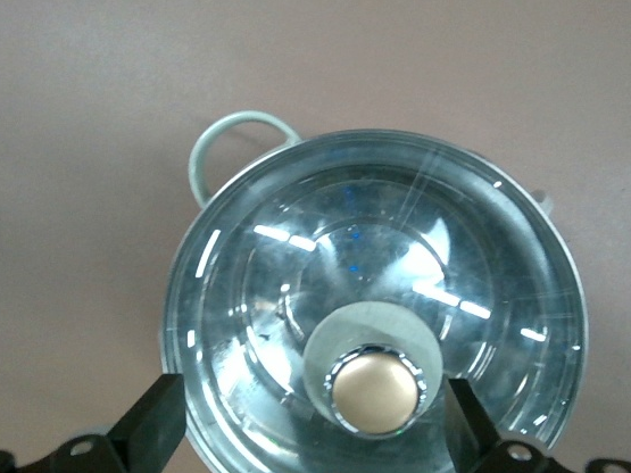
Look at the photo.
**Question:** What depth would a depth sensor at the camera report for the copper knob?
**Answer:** ~19.0cm

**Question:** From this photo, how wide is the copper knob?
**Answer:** ~3.7cm

